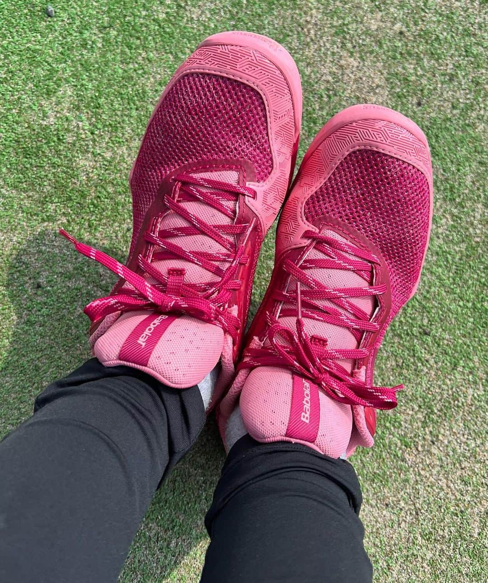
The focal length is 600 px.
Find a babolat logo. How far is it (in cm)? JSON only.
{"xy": [306, 403], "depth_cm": 32.8}
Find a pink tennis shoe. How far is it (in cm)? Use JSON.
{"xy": [202, 213], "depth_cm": 38.5}
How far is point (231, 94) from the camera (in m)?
0.385
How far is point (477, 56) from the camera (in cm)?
46.5
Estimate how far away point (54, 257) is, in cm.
42.4
